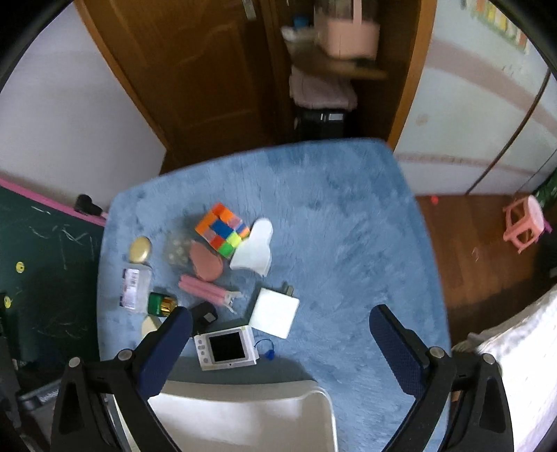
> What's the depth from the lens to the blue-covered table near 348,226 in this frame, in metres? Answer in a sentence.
From the lens, the blue-covered table near 348,226 is about 0.319 meters away.
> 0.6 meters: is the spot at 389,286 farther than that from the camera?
no
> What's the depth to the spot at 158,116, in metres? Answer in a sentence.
In camera coordinates, the spot at 158,116 has a depth of 1.005 meters.
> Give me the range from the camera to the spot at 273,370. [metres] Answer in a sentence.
The scene depth at the spot at 273,370 is 0.264 meters.
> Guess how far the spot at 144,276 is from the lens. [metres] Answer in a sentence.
The spot at 144,276 lies at roughly 0.318 meters from the camera.
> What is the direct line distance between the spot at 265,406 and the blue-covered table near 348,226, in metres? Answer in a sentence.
The spot at 265,406 and the blue-covered table near 348,226 sit about 0.298 meters from each other.
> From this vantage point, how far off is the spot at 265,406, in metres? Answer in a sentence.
The z-distance from the camera to the spot at 265,406 is 0.244 meters.
